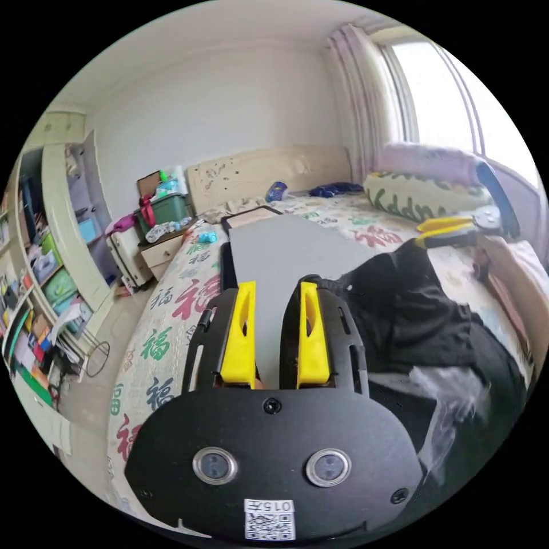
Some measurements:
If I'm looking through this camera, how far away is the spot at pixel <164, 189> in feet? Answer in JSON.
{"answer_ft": 5.0}
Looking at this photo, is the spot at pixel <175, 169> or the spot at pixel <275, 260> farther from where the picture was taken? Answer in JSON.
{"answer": "spot at pixel <175, 169>"}
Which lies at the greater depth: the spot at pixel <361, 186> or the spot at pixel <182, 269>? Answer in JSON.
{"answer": "spot at pixel <361, 186>"}
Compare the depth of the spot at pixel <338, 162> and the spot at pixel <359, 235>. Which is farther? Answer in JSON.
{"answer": "spot at pixel <338, 162>"}
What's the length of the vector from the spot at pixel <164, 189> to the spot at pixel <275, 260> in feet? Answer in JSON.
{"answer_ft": 6.3}
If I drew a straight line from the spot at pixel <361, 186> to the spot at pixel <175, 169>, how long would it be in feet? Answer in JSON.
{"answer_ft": 8.9}
